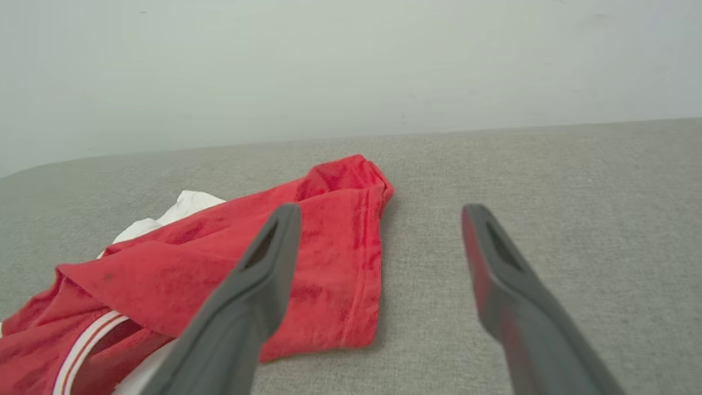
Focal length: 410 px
Question: Range to the spot at (239, 171)? [cm]
Answer: 46.1 cm

Question: The spot at (372, 347) and the spot at (516, 10): which is further from the camera?
Answer: The spot at (516, 10)

Question: Can you tell me which is farther away, the spot at (621, 322) or the spot at (2, 313)?
Answer: The spot at (2, 313)

Question: what is distance of the spot at (336, 293) to the camera
[cm]
Answer: 24.4 cm

Question: Is the gap between the camera and the spot at (328, 349) smaller than 10 cm? Write 1 for yes and 0 for no.
Answer: 0

